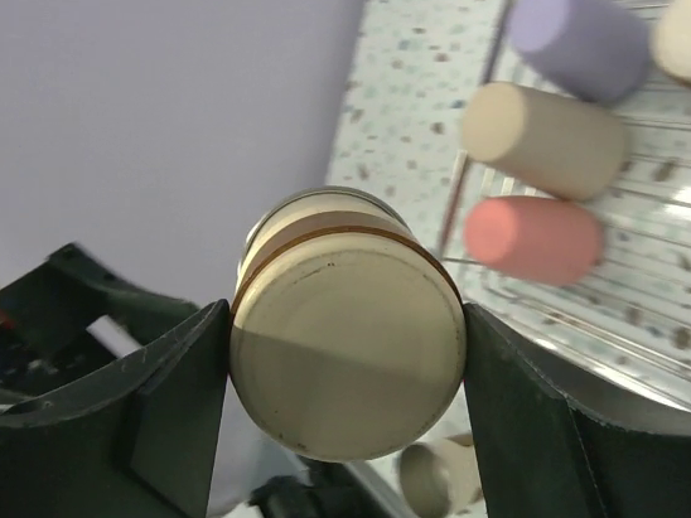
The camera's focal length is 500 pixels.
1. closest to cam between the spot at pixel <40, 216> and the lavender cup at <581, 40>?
the lavender cup at <581, 40>
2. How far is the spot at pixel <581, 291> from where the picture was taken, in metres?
0.459 metres
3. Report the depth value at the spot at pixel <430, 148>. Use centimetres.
62.2 centimetres
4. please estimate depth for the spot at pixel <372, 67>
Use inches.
28.3 inches
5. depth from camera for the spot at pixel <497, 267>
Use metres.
0.386 metres
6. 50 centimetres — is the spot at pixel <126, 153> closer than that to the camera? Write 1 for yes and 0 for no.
0
